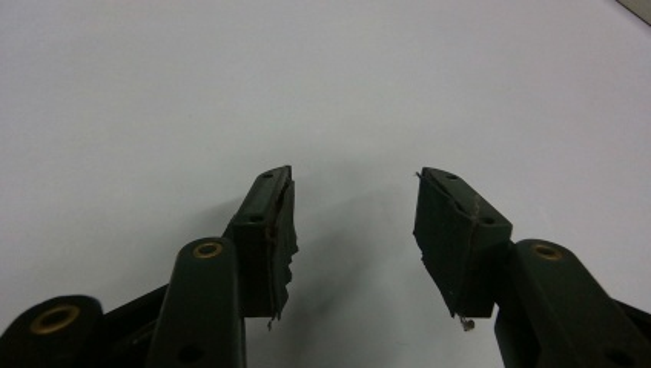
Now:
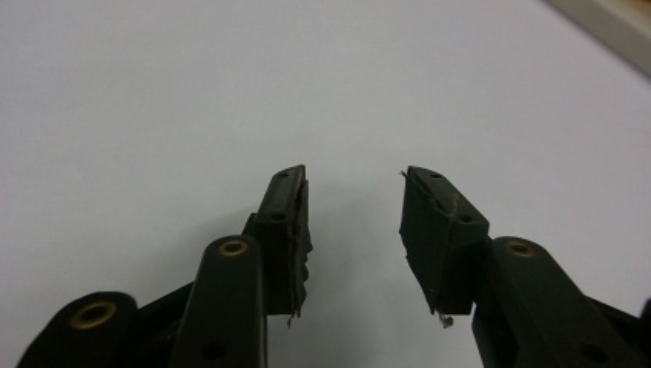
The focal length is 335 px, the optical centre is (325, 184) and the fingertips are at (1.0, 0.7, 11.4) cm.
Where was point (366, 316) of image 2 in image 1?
[377, 315]
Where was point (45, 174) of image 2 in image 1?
[35, 155]
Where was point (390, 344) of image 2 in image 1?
[405, 344]
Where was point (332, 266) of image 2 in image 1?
[336, 263]
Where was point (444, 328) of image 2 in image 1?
[465, 331]
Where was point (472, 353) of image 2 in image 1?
[493, 354]
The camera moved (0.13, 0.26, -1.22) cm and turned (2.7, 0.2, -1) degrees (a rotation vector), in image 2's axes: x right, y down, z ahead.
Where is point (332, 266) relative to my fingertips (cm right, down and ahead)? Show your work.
Match in image 1: (336, 263)
Lens distortion: small
Without the rotation = (336, 263) rotated by (-2.7, -0.2, 1) degrees = (333, 280)
Disparity in y = 280 - 266 = 14 px
Pixels from centre = 280 - 184 = 96 px
Depth = (focal length * move down - pixels from centre * move ahead) / disparity = (335 * 0.26 - 96 * (-1.22)) / 14 = (87.1 - (-117.12)) / 14 = 204.22 / 14 = 14.6 cm
Right of the camera = (x - centre x) * depth / focal length = (332 - 325) * 14.6 / 335 = 0.3 cm
Down from the camera = (y - centre y) * depth / focal length = (266 - 184) * 14.6 / 335 = 3.6 cm
From the fingertips = (right, down, depth) - fingertips = (0.3, 3.6, 14.6) - (1.0, 0.7, 11.4) = (-0.7, 2.9, 3.2) cm
Would closing now pinch that exact spot? no
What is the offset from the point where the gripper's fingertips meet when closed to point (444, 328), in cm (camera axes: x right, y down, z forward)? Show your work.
Match in image 1: (465, 331)
Lens distortion: small
Without the rotation = (465, 331) rotated by (-2.7, -0.2, 1) degrees = (464, 352)
Disparity in y = 352 - 328 = 24 px
Pixels from centre = 352 - 184 = 168 px
Depth = (focal length * move down - pixels from centre * move ahead) / disparity = (335 * 0.26 - 168 * (-1.22)) / 24 = (87.1 - (-204.96)) / 24 = 292.06 / 24 = 12.2 cm
Right of the camera = (x - centre x) * depth / focal length = (444 - 325) * 12.2 / 335 = 4.3 cm
Down from the camera = (y - centre y) * depth / focal length = (328 - 184) * 12.2 / 335 = 5.2 cm
From the fingertips = (right, down, depth) - fingertips = (4.3, 5.2, 12.2) - (1.0, 0.7, 11.4) = (3.3, 4.5, 0.8) cm
Would closing now pinch that exact spot? no
